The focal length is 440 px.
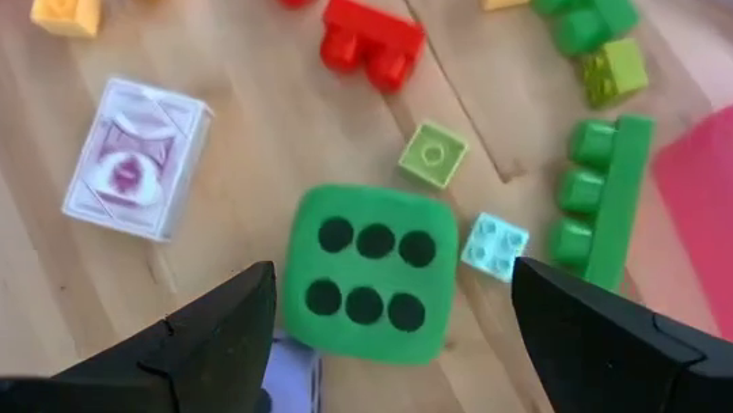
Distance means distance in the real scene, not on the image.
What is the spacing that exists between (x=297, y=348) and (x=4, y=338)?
0.688 ft

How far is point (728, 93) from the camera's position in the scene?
291 millimetres

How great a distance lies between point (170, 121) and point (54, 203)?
0.324 feet

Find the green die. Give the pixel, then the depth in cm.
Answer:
(371, 273), 20.3 cm

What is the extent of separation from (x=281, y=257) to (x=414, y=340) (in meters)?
0.116

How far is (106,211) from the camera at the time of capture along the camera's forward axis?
0.270 meters

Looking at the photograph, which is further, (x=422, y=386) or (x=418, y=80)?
(x=418, y=80)

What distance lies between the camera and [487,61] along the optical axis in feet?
0.976

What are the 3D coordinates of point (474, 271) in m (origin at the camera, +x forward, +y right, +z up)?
(0.279, 0.068, -0.041)

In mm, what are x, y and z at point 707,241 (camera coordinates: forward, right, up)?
(272, 210, -21)

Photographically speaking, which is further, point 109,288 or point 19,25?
point 19,25

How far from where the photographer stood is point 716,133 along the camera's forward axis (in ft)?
0.932

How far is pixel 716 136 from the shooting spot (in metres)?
0.284

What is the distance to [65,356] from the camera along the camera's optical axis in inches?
10.86

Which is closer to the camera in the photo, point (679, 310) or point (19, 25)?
point (679, 310)

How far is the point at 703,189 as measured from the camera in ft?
0.917

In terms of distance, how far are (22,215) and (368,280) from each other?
24.7 centimetres

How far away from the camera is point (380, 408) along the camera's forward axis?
0.269 m
